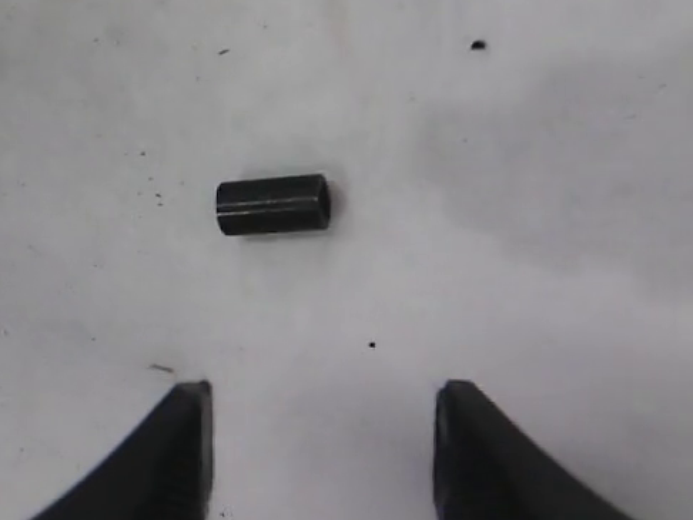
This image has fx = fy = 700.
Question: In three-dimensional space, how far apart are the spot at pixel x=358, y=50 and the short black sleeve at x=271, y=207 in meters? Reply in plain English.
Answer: Somewhere around 0.059 m.

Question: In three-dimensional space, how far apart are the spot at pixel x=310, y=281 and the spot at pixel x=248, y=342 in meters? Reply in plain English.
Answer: Somewhere around 0.031 m.

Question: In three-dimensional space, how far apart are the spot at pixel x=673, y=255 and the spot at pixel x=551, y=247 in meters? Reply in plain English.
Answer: Somewhere around 0.036 m.

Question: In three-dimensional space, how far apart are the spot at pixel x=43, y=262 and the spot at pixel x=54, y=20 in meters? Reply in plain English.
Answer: Somewhere around 0.086 m.

